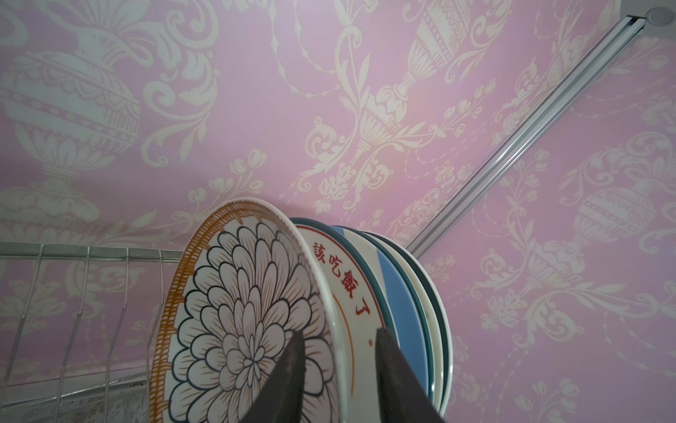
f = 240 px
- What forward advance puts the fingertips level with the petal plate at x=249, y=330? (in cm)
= 5.8
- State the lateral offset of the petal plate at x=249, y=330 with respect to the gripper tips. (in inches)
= left: 2.6
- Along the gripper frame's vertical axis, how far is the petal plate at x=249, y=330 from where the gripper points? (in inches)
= down: 2.7
